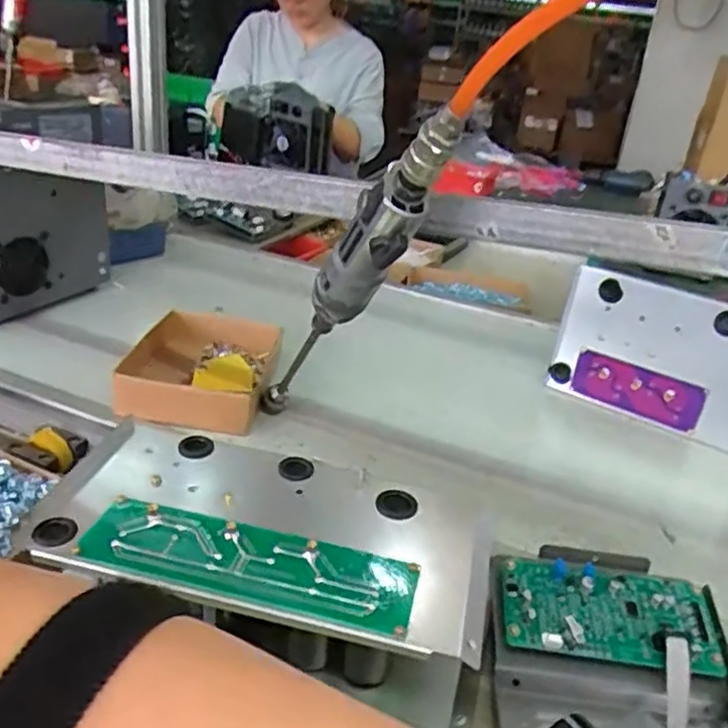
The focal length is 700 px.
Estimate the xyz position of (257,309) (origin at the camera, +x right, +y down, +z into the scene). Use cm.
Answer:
(-15.4, -7.9, 100.8)

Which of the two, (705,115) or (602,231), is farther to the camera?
(705,115)

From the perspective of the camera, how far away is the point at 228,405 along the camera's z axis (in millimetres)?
656

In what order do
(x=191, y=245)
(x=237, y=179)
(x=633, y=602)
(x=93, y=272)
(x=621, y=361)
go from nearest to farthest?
(x=633, y=602)
(x=237, y=179)
(x=621, y=361)
(x=93, y=272)
(x=191, y=245)

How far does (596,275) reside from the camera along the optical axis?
2.565 feet

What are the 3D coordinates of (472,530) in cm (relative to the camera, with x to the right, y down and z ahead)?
(7.4, 11.3, 47.4)

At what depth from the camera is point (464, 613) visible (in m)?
0.412

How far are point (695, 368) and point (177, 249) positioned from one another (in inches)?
30.87

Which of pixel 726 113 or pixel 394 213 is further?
pixel 726 113

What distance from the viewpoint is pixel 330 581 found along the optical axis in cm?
43.1

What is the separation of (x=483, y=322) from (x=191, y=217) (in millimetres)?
574

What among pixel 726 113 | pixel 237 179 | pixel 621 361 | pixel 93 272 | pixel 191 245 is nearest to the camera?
pixel 237 179

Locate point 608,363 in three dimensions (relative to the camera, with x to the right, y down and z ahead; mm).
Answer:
(280, -1, 800)

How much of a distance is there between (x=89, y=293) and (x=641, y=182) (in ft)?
5.118

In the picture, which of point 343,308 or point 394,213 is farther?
point 343,308

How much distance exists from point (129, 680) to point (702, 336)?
71.5 cm

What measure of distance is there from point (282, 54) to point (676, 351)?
1.580 m

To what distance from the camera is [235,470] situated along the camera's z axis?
52.4 cm

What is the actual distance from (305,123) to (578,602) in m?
1.237

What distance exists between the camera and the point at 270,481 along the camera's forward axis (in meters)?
0.517

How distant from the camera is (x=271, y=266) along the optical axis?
1.069 m

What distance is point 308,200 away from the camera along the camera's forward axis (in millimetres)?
488

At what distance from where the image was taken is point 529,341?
3.139 feet
